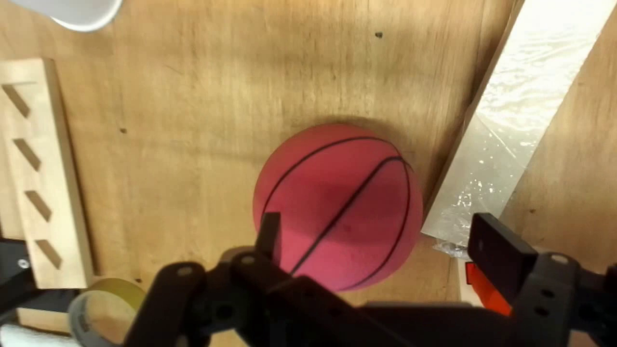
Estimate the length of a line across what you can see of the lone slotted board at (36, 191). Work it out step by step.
True size ≈ 21.7 cm
Edge pixels: (11, 60), (55, 288)
Apparent size = sqrt((55 - 11)^2 + (288 - 60)^2) = 232 px
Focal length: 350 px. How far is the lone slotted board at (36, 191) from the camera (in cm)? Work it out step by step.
Depth = focal length * true size / apparent size = 350 * 21.7 / 232 = 32.7 cm
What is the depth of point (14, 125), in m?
0.324
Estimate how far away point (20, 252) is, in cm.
35.1
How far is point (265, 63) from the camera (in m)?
0.299
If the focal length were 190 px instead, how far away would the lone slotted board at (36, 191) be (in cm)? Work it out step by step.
Depth = focal length * true size / apparent size = 190 * 21.7 / 232 = 17.8 cm
